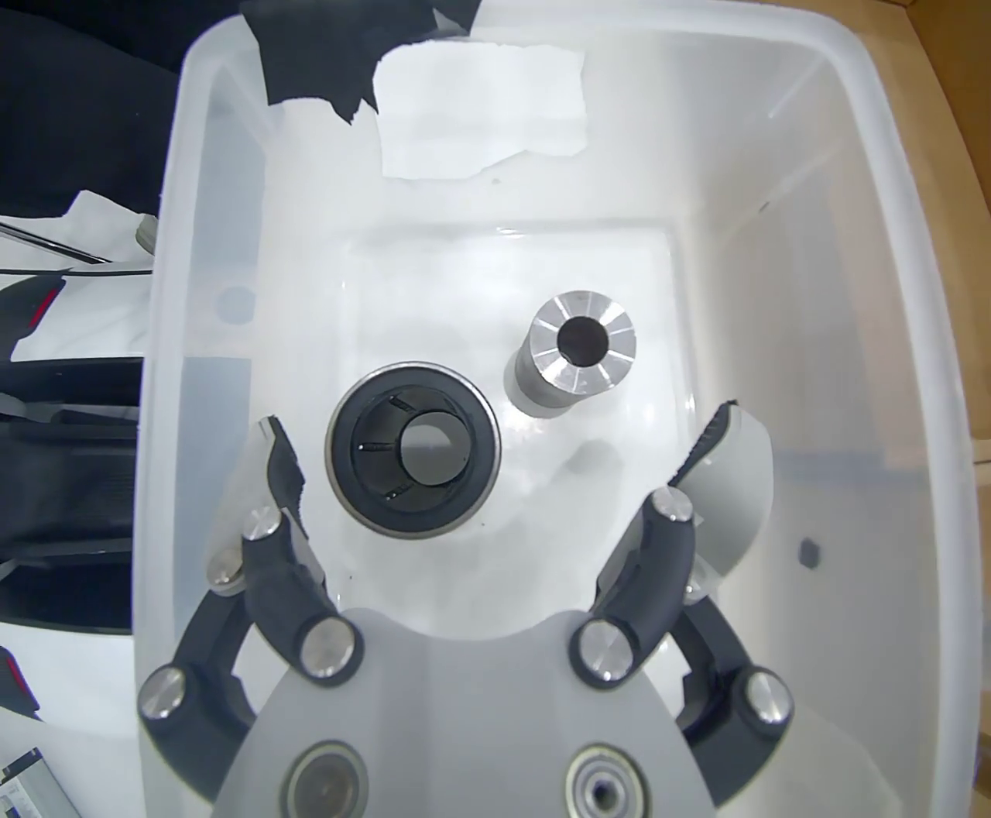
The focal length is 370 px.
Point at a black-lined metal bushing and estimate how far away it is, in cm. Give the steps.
Position in the image: (373, 484)
Opposite edges: (325, 450), (500, 450)
Span in the image = 500 - 325 = 175 px
Actual span: about 5.0 cm
Distance = focal length * actual span / span in the image = 370 * 5.0 / 175 = 10.6 cm
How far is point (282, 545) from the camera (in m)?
0.08
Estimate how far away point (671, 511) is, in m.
0.08
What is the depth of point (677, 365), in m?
0.18
